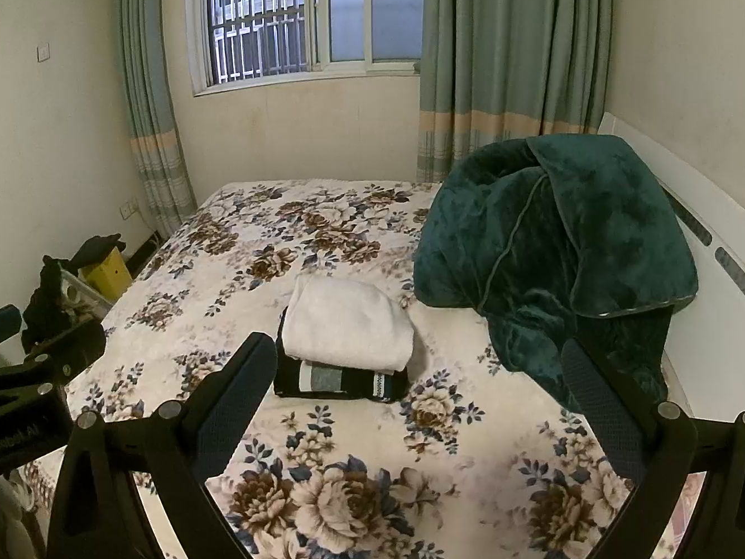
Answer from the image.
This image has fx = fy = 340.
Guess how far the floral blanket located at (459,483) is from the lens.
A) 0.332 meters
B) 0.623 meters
B
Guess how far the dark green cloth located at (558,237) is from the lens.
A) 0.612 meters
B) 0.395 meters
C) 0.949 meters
C
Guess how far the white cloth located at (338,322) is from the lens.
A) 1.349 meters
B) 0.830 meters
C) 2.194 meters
B
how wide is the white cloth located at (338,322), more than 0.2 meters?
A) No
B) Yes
B
